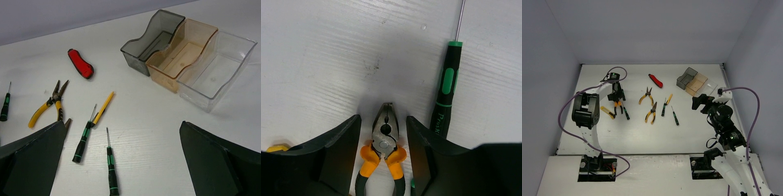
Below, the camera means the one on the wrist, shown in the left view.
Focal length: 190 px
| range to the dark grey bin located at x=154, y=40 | 538 millimetres |
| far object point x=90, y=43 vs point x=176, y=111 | point x=90, y=43 |
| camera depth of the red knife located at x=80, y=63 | 538 millimetres |
